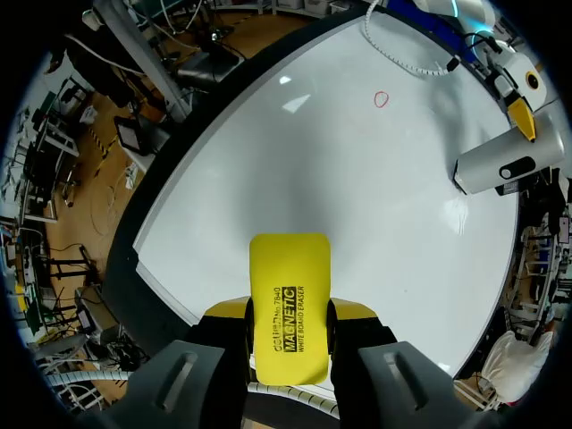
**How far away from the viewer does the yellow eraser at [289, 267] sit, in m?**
0.099 m

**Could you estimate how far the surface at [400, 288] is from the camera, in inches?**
7.1 in

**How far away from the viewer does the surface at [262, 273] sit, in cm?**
9.8 cm

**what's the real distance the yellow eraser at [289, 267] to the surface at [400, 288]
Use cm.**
15.9 cm

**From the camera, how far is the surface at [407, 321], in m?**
0.174 m

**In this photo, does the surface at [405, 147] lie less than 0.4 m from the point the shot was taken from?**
yes

